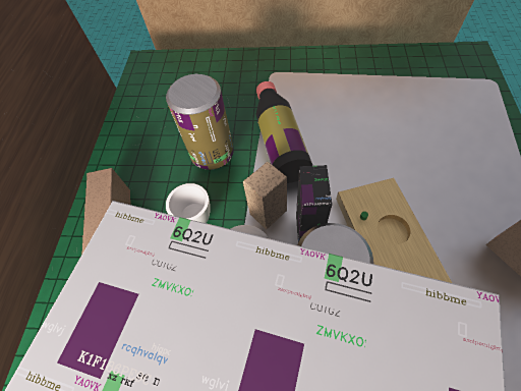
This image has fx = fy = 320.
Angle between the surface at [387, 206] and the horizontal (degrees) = 0
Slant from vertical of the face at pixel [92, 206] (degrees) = 90
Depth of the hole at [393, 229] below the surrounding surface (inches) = 0.4
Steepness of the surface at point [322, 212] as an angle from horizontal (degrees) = 90
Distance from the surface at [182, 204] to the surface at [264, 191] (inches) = 5.4
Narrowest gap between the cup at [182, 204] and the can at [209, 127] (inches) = 1.8
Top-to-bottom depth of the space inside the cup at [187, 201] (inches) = 1.4
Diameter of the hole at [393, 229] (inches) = 1.5
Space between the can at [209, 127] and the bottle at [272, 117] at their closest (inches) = 1.7
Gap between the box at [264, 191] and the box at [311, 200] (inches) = 0.5
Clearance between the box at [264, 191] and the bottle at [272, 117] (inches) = 0.7
